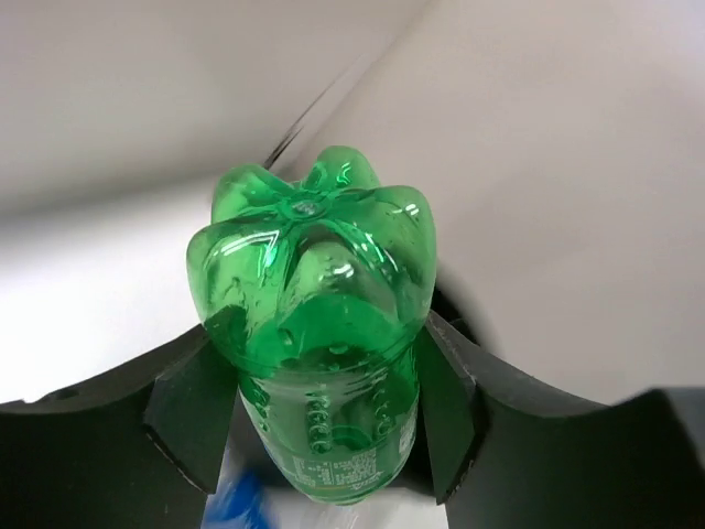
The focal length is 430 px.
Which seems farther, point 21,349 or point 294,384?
point 21,349

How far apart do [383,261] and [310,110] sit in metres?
0.66

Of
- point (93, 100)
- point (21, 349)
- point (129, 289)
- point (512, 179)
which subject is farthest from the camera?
point (512, 179)

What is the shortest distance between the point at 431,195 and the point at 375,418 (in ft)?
2.11

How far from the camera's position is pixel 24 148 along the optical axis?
40.4 centimetres

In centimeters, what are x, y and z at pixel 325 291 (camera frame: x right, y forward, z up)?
(-0.4, 9.1, -0.5)

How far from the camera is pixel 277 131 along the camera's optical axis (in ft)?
2.28

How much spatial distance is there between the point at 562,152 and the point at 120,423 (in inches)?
25.61

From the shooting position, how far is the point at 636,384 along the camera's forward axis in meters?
0.64

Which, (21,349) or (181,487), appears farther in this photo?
(21,349)

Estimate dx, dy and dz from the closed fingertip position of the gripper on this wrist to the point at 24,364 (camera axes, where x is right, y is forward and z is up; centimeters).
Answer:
(-31.8, 28.3, -8.0)

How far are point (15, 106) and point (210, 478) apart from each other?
0.39m

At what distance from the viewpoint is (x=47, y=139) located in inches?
16.18

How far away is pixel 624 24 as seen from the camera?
51.0 cm

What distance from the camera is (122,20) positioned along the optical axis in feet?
1.13

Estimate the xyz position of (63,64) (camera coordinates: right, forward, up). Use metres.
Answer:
(-0.229, 0.349, 0.166)

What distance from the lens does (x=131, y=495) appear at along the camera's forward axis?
7.2 cm

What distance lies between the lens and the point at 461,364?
93mm

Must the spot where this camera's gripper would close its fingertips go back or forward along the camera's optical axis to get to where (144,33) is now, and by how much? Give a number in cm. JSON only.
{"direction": "forward", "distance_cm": 21.9}

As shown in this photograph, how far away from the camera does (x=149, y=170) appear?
569 millimetres

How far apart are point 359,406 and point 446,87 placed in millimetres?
637

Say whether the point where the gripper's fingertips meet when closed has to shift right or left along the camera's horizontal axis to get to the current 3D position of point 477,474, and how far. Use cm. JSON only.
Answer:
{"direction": "right", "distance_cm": 2.8}

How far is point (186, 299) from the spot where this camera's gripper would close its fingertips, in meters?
0.47

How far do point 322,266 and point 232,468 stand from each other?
1.475 ft

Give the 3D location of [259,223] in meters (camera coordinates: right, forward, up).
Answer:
(-0.020, 0.102, 0.011)

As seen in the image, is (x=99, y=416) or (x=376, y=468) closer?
(x=99, y=416)

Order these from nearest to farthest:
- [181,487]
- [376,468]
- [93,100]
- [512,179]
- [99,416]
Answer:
[99,416] → [181,487] → [376,468] → [93,100] → [512,179]
